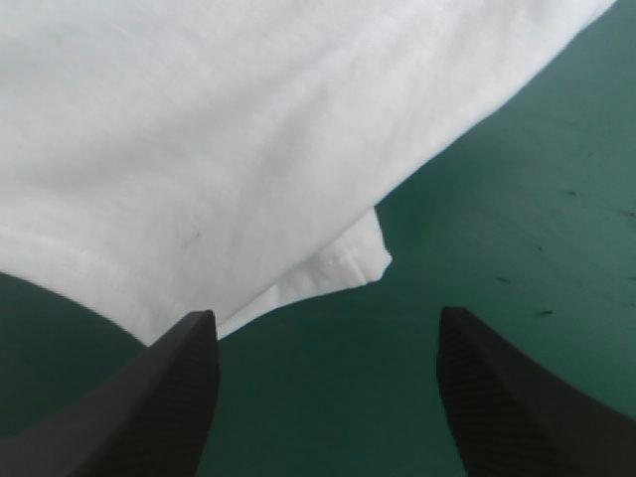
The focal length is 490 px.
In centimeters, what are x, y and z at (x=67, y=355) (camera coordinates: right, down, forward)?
(-9.4, 5.3, 18.7)

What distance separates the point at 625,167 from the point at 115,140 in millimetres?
158

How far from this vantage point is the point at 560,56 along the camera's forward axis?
5.58 inches

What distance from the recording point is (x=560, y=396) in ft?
0.261

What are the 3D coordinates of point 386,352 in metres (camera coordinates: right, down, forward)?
(0.025, 0.049, 0.178)

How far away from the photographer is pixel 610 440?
0.066 metres

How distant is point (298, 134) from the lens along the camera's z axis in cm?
15.1

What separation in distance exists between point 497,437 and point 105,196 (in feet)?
0.446

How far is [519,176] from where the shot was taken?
0.504 ft

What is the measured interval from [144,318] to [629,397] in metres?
0.175

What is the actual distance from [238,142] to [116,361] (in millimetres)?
97

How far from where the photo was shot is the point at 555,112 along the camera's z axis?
0.481 feet

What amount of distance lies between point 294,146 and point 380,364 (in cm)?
8.6

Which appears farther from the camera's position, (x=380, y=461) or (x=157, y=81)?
(x=380, y=461)

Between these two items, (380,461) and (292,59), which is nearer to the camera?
(292,59)

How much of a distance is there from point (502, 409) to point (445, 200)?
0.083m

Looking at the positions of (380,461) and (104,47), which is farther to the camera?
(380,461)

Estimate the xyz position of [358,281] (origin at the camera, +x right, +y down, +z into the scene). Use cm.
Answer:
(1.4, 2.3, 17.0)

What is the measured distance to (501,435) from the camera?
85 mm

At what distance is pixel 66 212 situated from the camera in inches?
6.57

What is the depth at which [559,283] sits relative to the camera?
16.4 centimetres
